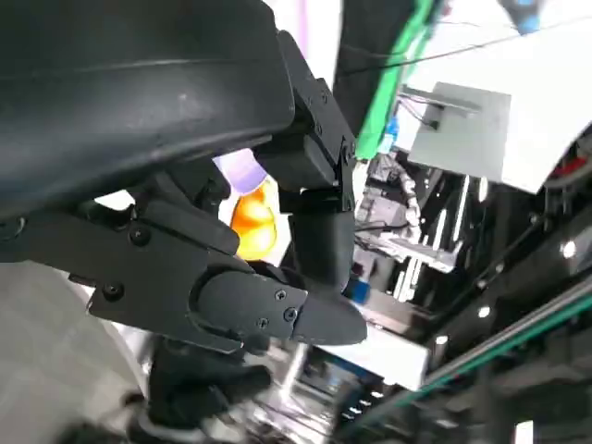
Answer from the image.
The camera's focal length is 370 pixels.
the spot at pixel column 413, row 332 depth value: 5.61 meters
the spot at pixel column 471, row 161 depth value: 1.40 meters
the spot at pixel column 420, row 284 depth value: 5.73 meters
